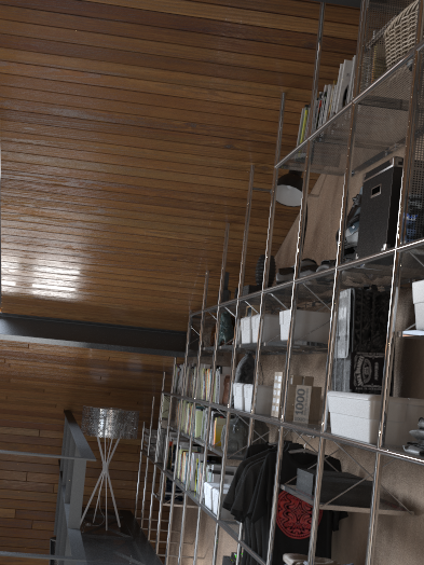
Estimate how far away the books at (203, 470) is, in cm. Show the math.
Endpoints: (197, 453), (197, 494)
Actual span ≈ 26.4 cm
Span in pixels = 494 − 453 = 41 px
Focal length ≈ 960 px
Distance from the camera = focal length × actual span ÷ span in pixels = 960 × 26.4 ÷ 41 = 618.1 cm
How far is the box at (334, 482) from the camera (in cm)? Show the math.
Endpoints: (295, 485), (370, 482)
Actual span ≈ 28.8 cm
Span in pixels = √((370 − 295)² + (485 − 482)²) = 75 px
Distance from the camera = focal length × actual span ÷ span in pixels = 960 × 28.8 ÷ 75 = 368.6 cm
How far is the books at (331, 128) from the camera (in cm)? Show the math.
Endpoints: (336, 104), (323, 143)
Actual span ≈ 17.0 cm
Span in pixels = √((336 − 323)² + (143 − 104)²) = 41 px
Distance from the camera = focal length × actual span ÷ span in pixels = 960 × 17.0 ÷ 41 = 398.0 cm
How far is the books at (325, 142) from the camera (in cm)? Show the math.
Endpoints: (318, 101), (335, 173)
Actual span ≈ 33.4 cm
Span in pixels = √((335 − 318)² + (173 − 101)²) = 74 px
Distance from the camera = focal length × actual span ÷ span in pixels = 960 × 33.4 ÷ 74 = 433.3 cm
